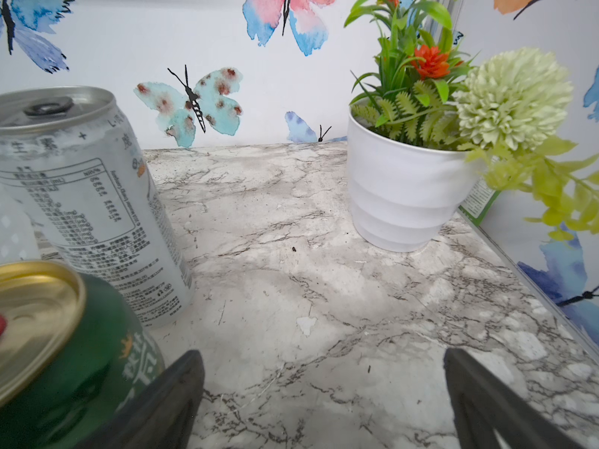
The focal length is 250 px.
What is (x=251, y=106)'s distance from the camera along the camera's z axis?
1.340 ft

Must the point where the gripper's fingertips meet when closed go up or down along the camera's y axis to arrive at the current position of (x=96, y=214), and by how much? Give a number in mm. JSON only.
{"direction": "up", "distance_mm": 55}

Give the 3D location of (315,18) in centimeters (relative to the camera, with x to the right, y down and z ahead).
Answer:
(2.5, -27.7, 35.9)

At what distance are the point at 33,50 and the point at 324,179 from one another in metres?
0.403

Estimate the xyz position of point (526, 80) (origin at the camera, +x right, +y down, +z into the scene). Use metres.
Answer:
(0.132, -0.078, 0.135)

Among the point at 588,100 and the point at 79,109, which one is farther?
the point at 588,100

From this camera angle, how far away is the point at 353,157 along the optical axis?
22.0 centimetres

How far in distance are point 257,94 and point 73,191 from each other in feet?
1.086

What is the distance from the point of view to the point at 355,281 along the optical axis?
0.751 ft

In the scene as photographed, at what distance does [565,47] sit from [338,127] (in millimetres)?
290

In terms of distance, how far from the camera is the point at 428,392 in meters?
0.164

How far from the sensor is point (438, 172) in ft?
0.570

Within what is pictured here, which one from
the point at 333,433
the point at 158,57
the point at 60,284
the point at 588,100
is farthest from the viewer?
the point at 158,57

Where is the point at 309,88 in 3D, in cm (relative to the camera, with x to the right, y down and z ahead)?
(1.8, -20.6, 40.5)

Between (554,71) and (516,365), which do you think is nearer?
(554,71)

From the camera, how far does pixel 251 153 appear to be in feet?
1.350

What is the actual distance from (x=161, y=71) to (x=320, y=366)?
41.1cm

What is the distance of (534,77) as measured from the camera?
0.443 feet

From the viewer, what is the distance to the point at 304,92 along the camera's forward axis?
40.8 centimetres

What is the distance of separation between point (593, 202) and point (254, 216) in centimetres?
28.2

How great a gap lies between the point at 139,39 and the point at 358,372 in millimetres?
449

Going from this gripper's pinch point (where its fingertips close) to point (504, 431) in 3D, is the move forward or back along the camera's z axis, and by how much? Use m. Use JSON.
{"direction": "back", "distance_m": 0.031}

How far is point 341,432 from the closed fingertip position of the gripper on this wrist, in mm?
89

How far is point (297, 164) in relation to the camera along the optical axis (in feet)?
1.272

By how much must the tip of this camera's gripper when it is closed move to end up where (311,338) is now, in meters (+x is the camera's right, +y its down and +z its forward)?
(0.002, 0.031, 0.097)

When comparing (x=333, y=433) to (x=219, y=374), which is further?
(x=219, y=374)

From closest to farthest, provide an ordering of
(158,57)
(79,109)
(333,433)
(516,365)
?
(79,109) < (333,433) < (516,365) < (158,57)
